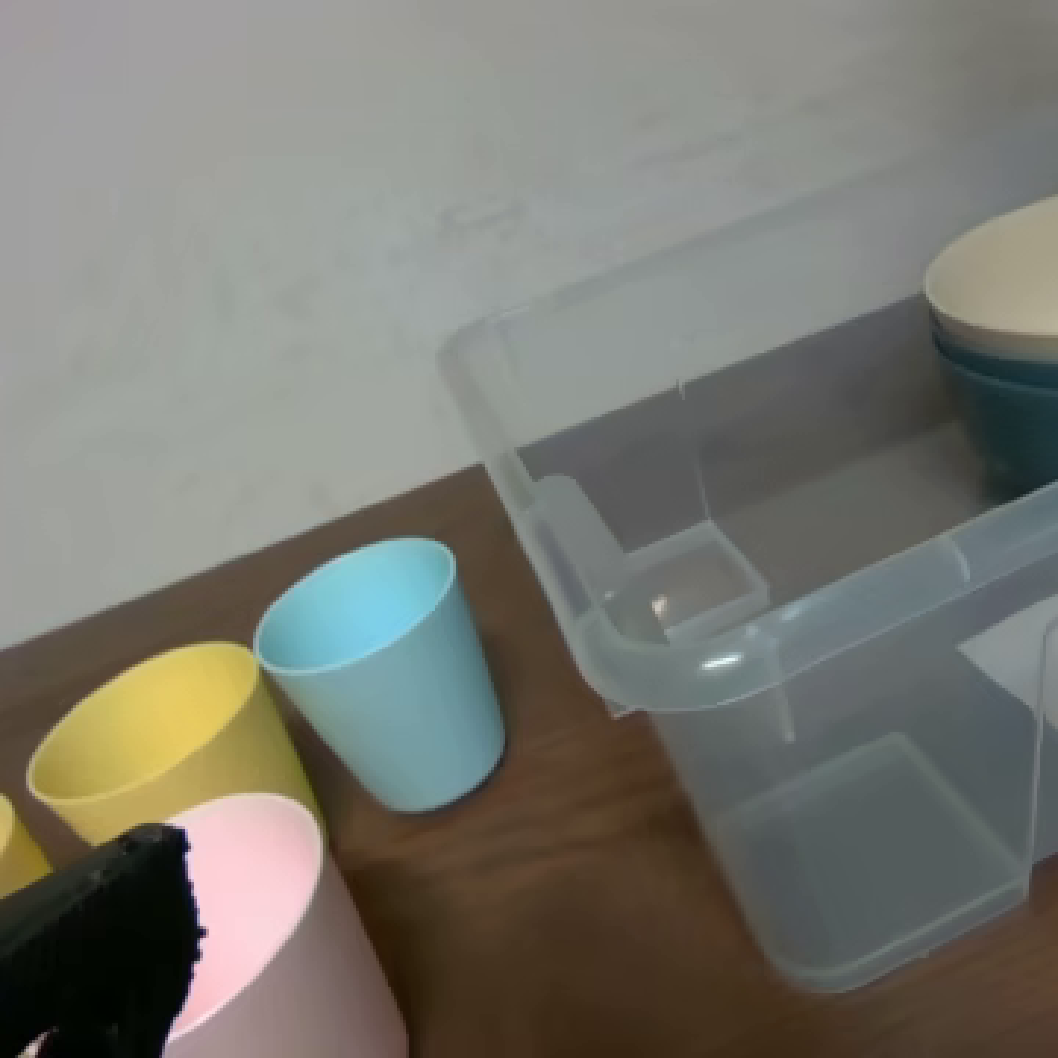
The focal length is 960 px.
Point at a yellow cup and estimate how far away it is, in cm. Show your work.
Position in the image: (124, 736)
Edge pixels: (33, 760), (280, 723)
Apparent size = √((280 − 33)² + (760 − 723)²) = 250 px
True size ≈ 8.1 cm
Depth = focal length × true size ÷ apparent size = 960 × 8.1 ÷ 250 = 31.1 cm
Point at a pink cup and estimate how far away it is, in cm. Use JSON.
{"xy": [292, 997], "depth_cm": 21.8}
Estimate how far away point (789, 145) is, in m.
0.585
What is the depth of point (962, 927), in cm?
26.2
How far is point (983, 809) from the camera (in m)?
0.240
